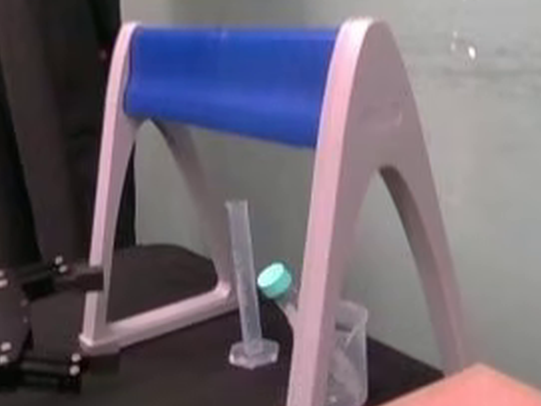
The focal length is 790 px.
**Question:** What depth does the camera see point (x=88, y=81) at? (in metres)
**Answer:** 1.022m

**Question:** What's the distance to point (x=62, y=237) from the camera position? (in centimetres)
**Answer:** 102.2cm

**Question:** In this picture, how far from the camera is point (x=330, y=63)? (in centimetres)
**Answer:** 43.9cm

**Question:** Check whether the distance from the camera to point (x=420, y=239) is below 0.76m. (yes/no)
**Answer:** yes

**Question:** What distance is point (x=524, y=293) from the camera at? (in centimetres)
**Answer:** 87.5cm

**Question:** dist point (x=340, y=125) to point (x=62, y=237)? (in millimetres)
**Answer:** 680mm

